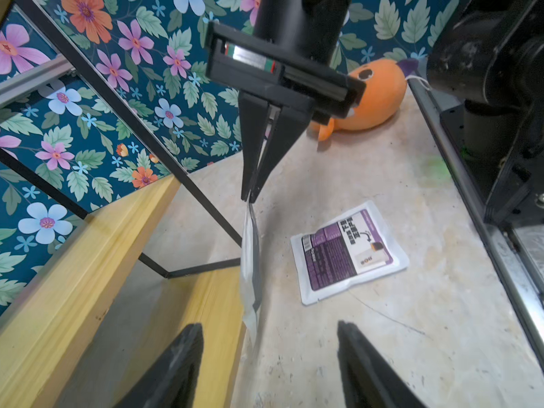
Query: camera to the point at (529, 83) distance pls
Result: The camera sees the point at (529, 83) at a depth of 0.162 m.
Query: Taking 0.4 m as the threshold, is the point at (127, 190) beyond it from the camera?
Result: yes
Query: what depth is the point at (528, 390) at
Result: The picture puts the point at (528, 390) at a depth of 0.154 m.
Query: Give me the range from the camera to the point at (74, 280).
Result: In this image, the depth of the point at (74, 280) is roughly 0.203 m.
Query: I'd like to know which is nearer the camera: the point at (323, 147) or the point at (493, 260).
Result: Out of the point at (323, 147) and the point at (493, 260), closest to the camera is the point at (493, 260).
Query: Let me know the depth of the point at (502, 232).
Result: Measured from the camera, the point at (502, 232) is 0.222 m away.
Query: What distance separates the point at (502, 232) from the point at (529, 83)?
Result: As the crow flies, the point at (502, 232) to the point at (529, 83) is 0.129 m.
